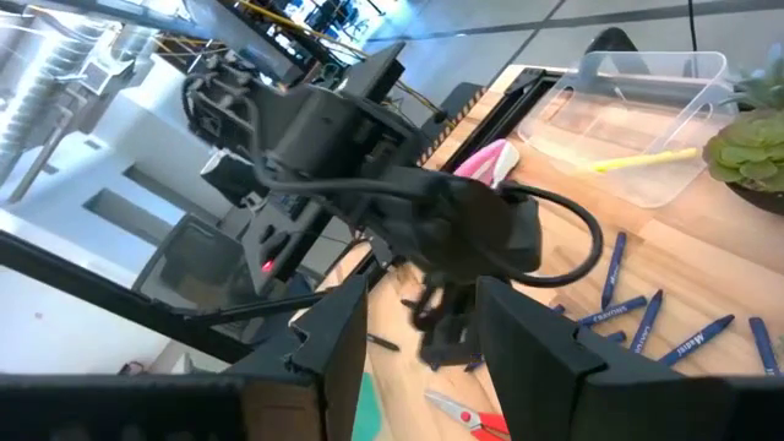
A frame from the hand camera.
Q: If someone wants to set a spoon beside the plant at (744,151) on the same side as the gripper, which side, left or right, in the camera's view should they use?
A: left
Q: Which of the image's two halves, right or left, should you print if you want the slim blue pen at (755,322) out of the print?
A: left
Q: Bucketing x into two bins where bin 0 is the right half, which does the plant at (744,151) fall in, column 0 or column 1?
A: column 0
